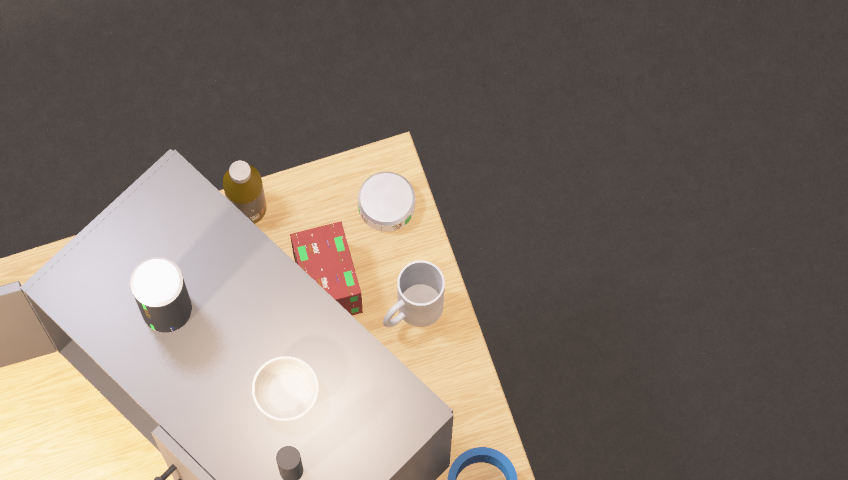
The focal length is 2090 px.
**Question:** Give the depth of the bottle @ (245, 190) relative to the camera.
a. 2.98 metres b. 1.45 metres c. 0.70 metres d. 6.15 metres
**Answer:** a. 2.98 metres

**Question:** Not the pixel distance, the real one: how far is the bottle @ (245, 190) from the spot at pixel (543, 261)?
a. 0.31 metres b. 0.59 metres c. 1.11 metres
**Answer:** c. 1.11 metres

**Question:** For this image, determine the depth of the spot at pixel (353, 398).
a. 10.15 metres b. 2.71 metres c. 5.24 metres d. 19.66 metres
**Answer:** b. 2.71 metres

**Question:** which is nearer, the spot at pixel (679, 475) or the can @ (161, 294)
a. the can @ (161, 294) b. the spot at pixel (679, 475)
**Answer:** a. the can @ (161, 294)

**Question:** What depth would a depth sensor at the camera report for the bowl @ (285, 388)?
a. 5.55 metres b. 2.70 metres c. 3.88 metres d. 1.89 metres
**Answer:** b. 2.70 metres

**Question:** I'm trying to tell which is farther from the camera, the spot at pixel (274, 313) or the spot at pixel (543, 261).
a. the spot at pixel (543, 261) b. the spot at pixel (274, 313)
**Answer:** a. the spot at pixel (543, 261)

